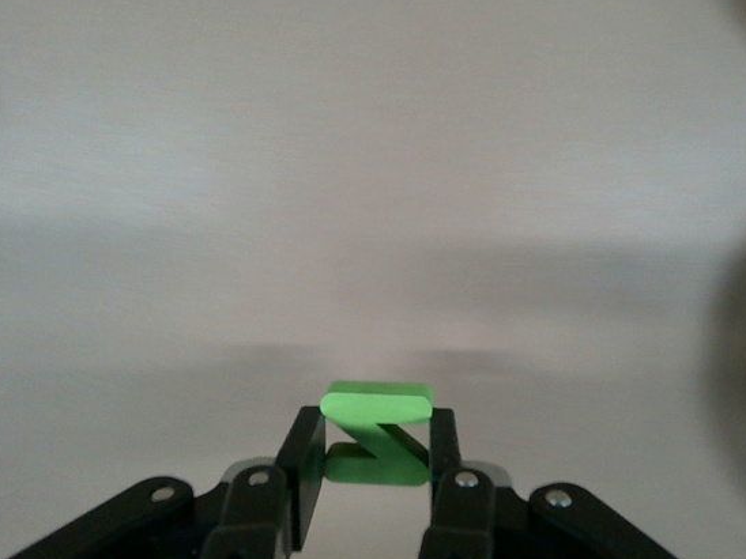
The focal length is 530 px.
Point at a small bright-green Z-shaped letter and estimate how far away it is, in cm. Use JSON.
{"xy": [379, 434], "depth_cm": 14.7}
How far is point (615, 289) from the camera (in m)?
0.24
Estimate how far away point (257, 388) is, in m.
0.23
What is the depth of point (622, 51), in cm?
23.1
